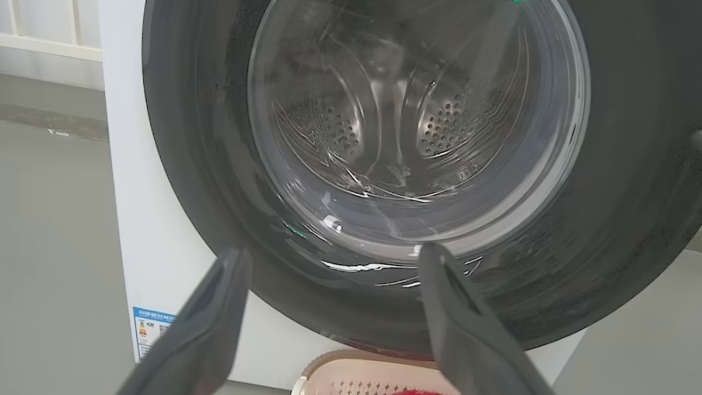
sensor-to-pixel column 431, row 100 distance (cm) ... 48.6
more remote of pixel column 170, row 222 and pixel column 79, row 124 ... pixel column 79, row 124
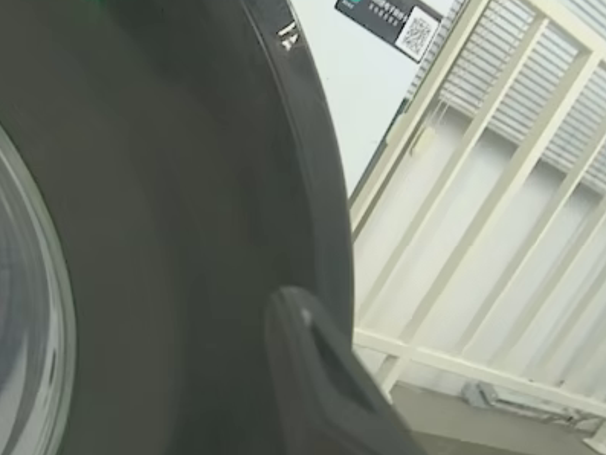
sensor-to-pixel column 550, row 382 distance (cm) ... 247.9
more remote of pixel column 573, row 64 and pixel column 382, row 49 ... pixel column 573, row 64
